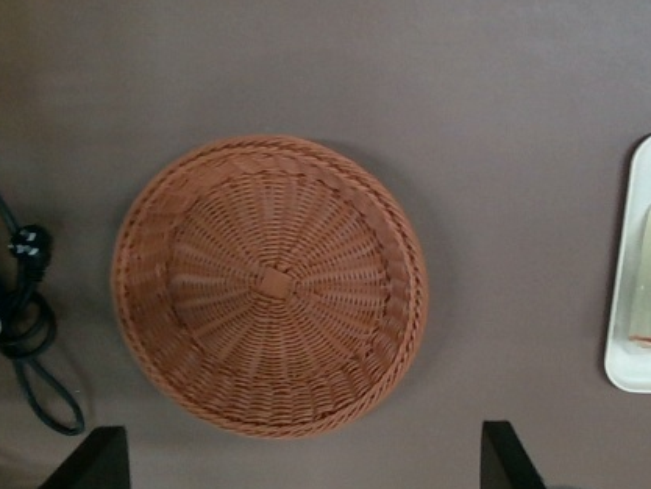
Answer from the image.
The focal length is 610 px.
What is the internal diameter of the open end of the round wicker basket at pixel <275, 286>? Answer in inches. 11
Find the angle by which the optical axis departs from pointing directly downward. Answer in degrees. 16
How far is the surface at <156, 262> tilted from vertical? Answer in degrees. 35
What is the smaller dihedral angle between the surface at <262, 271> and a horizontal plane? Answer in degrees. 4
